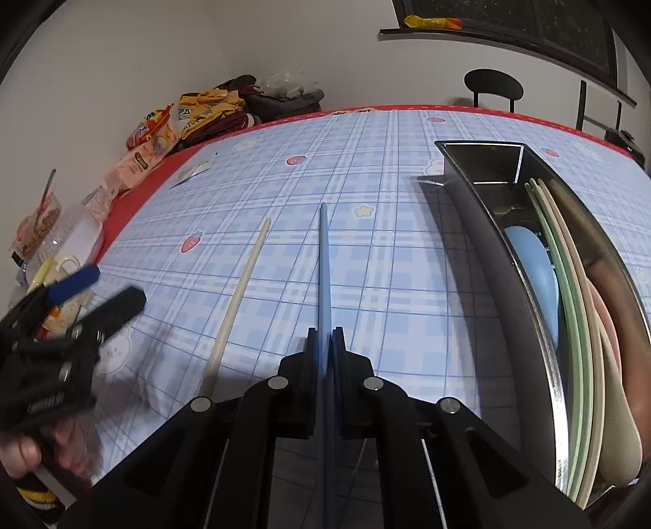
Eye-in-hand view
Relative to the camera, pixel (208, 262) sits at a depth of 20.3 cm.
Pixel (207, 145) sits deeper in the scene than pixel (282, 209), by 26.5 cm.
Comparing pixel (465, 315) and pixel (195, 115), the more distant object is pixel (195, 115).
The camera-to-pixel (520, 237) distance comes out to 11.0 cm.
